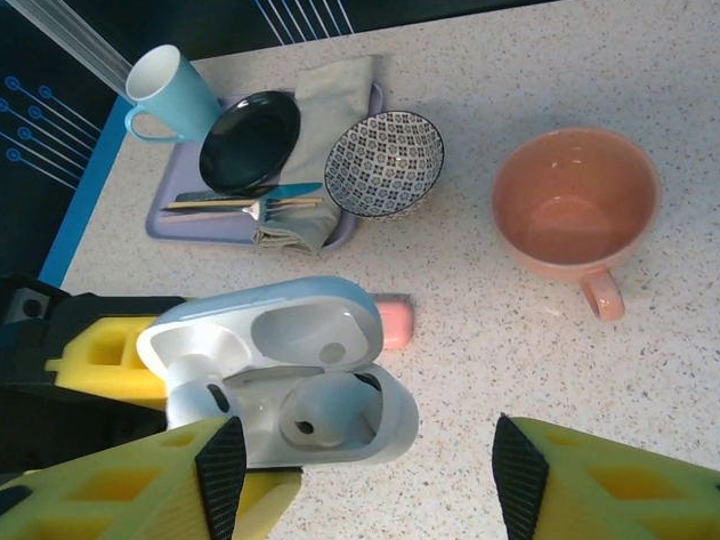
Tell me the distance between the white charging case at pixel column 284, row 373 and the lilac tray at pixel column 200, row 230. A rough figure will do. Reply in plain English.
Between the white charging case at pixel column 284, row 373 and the lilac tray at pixel column 200, row 230, the distance is 491 mm.

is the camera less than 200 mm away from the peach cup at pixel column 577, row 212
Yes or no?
no

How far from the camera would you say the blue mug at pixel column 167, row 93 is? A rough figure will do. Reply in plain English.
The blue mug at pixel column 167, row 93 sits 532 mm from the camera.

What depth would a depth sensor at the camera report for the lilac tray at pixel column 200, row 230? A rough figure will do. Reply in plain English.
Measured from the camera, the lilac tray at pixel column 200, row 230 is 560 mm away.

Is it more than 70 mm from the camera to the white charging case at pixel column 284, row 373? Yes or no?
yes

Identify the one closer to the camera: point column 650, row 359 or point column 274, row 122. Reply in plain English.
Between point column 274, row 122 and point column 650, row 359, the nearer to the camera turns out to be point column 650, row 359.

